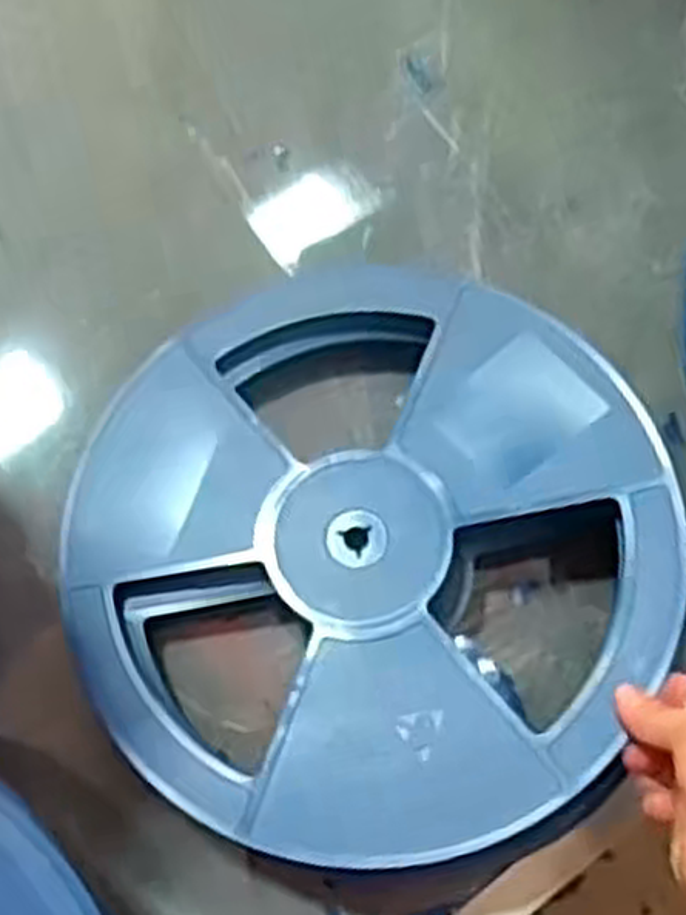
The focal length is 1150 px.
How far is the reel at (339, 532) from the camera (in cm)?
60.9
